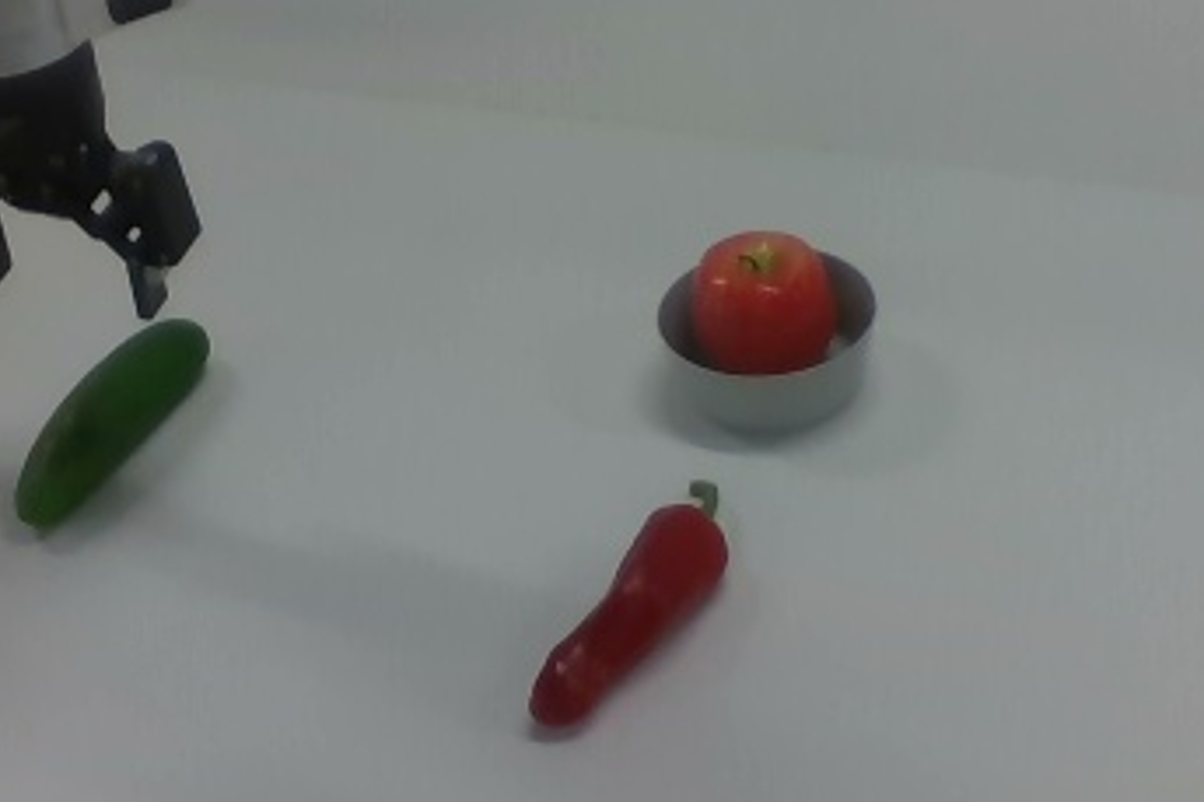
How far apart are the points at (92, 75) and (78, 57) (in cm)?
2.0
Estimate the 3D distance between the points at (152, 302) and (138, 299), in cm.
0.8
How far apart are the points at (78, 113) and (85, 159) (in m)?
0.027
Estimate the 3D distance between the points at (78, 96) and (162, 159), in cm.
5.2
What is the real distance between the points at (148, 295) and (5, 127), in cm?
13.1
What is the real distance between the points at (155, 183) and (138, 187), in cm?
0.9
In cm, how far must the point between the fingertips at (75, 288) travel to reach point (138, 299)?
4.9
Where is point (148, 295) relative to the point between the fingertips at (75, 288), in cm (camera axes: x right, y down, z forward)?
4.4, 0.3, -2.8
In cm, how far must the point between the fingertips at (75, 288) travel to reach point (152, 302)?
5.2
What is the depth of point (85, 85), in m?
1.015
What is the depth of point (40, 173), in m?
1.049
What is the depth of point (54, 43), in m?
0.977
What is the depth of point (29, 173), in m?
1.051
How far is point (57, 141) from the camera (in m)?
1.014
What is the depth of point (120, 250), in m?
1.064
